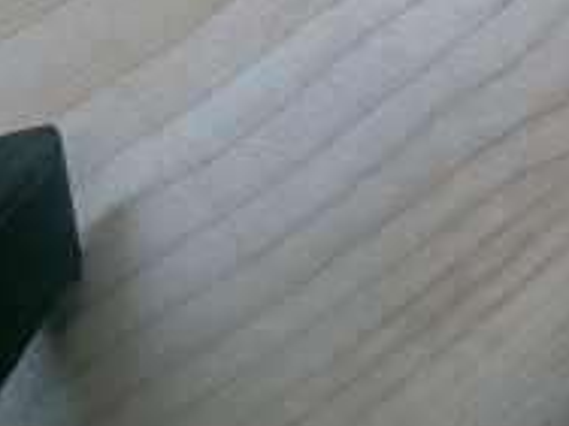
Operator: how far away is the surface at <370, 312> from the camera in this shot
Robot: The depth is 97 mm.
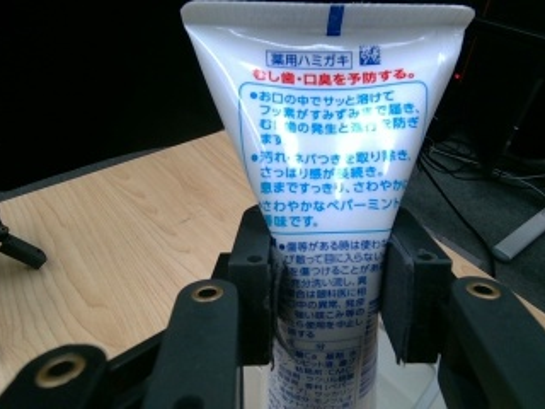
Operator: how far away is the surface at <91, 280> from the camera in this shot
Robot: The depth is 380 mm.
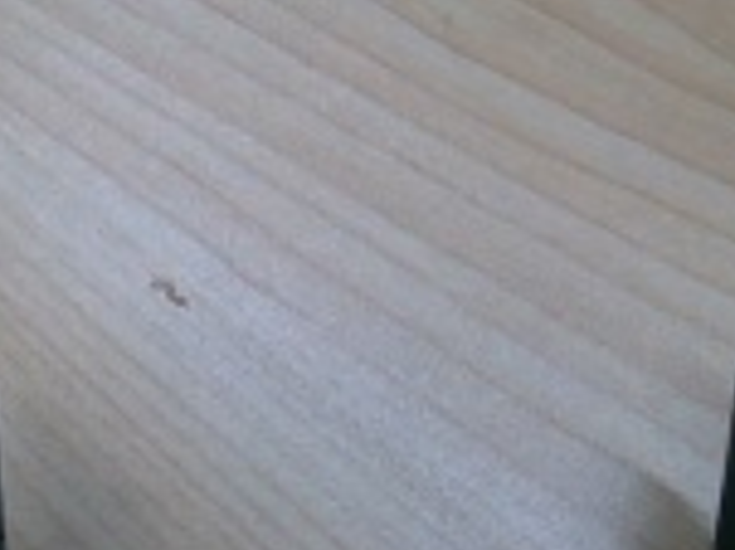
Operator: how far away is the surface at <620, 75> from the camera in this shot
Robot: The depth is 143 mm.
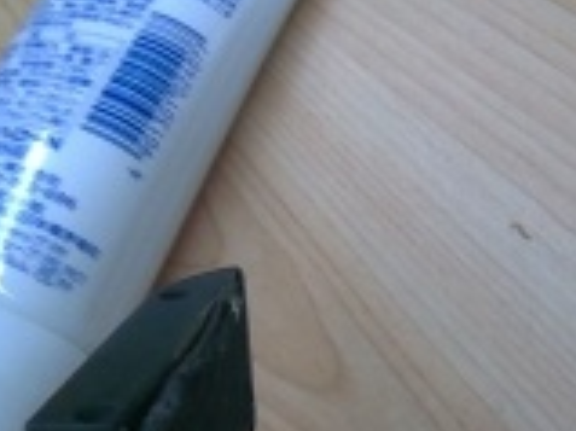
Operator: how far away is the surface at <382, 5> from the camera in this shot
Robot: The depth is 190 mm.
